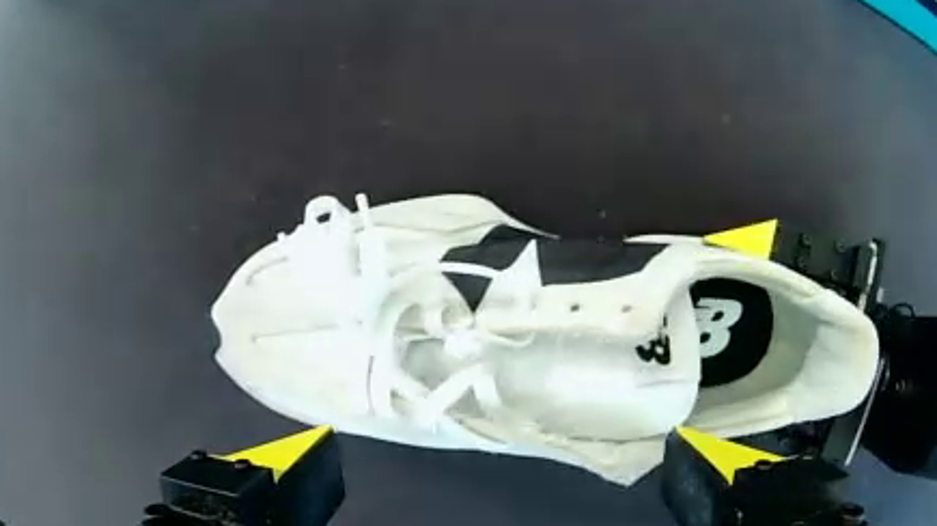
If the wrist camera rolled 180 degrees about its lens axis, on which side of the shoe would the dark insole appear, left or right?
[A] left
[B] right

A

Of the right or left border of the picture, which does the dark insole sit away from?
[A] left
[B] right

A

